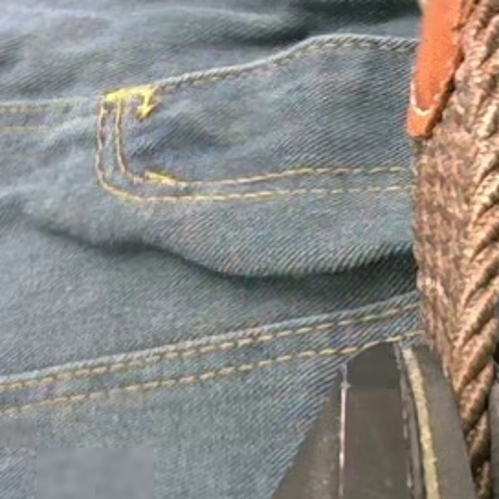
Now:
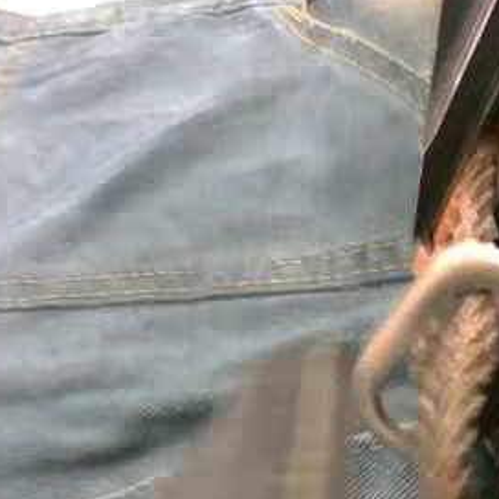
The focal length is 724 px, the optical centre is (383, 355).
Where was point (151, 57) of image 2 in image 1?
out of view
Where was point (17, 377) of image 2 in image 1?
out of view
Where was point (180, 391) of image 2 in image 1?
out of view
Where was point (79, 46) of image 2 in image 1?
out of view
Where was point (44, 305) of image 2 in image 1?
out of view
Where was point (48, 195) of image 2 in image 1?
out of view
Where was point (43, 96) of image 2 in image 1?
out of view
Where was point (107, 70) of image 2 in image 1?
out of view
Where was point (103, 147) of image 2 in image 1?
out of view
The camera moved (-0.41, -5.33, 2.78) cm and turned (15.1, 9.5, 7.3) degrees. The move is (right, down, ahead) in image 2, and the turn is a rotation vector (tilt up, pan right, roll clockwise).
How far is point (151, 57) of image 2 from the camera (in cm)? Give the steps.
Match in image 1: out of view, so can't triangulate
Estimated depth ≈ 28.3 cm
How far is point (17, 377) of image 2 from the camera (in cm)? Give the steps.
Match in image 1: out of view, so can't triangulate
Estimated depth ≈ 19.4 cm
